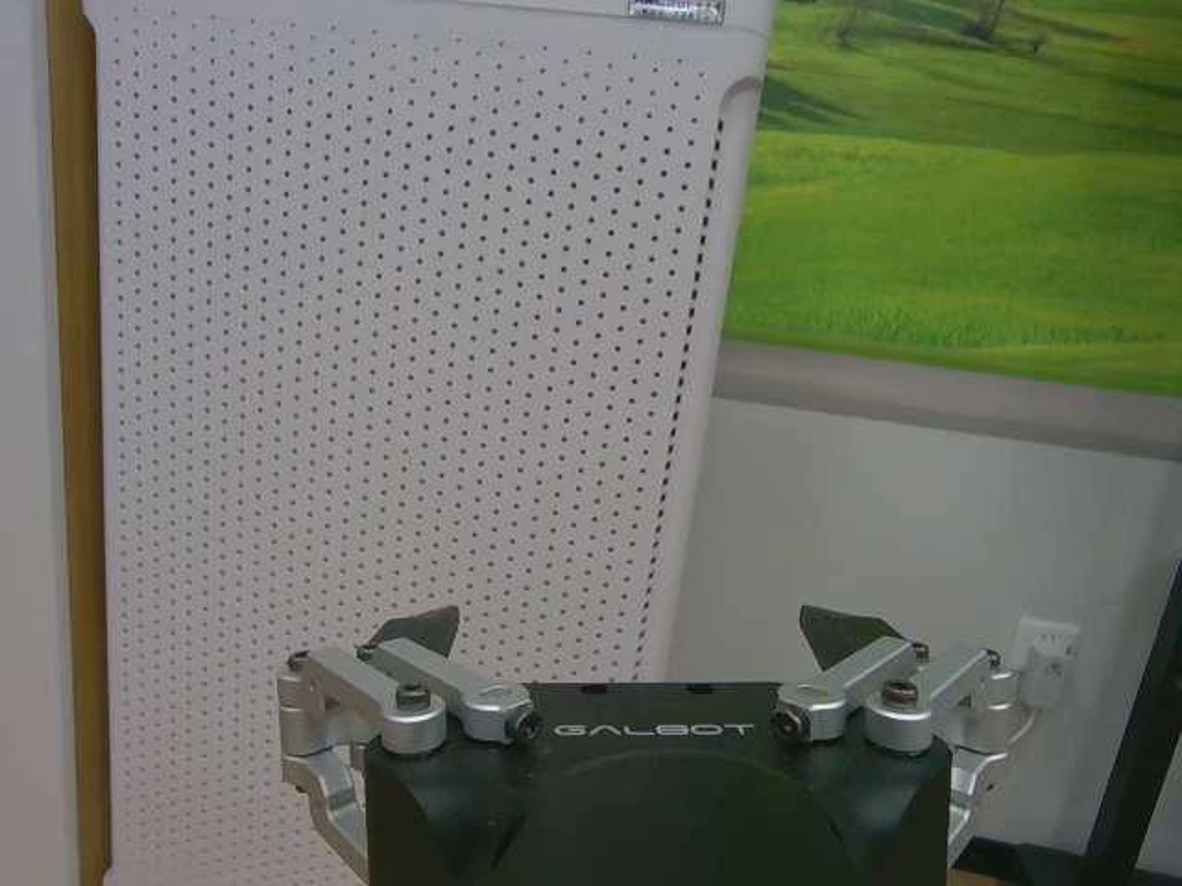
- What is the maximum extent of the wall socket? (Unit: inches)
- 4.9 inches
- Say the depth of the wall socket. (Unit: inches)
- 41.2 inches
